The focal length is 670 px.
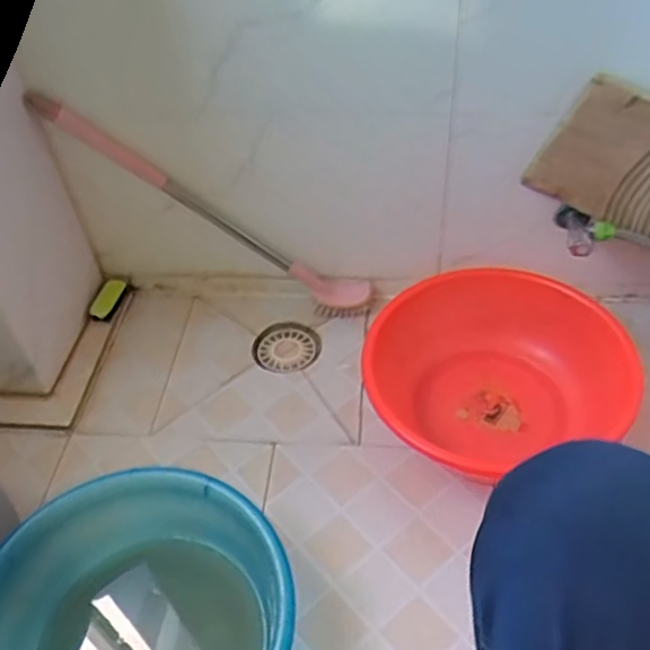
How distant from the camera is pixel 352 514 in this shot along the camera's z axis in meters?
0.848

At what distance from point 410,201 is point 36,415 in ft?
2.114

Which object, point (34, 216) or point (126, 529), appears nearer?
point (126, 529)

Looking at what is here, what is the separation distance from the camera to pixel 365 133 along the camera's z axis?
3.450 ft

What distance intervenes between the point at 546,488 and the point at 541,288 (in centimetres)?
58.7

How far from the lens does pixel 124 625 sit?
1.632m

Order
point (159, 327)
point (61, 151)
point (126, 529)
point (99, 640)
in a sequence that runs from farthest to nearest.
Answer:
point (99, 640) > point (159, 327) > point (61, 151) > point (126, 529)

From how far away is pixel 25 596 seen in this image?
724 millimetres

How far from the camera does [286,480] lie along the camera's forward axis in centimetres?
88.9

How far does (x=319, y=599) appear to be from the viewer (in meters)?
0.773

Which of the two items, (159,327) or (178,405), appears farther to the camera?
(159,327)

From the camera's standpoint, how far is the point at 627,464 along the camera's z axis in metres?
0.381

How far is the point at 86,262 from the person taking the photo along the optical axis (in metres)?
1.070

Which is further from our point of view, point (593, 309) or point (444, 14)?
point (593, 309)

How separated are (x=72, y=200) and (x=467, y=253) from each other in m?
0.612

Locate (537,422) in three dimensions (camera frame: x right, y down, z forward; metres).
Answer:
(0.292, 0.134, 0.919)

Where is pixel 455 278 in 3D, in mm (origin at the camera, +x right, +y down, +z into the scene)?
(180, -65, 926)

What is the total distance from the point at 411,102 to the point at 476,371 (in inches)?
15.52

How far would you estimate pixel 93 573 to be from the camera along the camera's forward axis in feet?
2.522

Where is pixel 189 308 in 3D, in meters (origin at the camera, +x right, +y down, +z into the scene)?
(-0.227, -0.027, 1.117)

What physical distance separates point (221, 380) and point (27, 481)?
291mm

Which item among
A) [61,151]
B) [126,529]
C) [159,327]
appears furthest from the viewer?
[159,327]

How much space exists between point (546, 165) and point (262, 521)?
1.787 feet
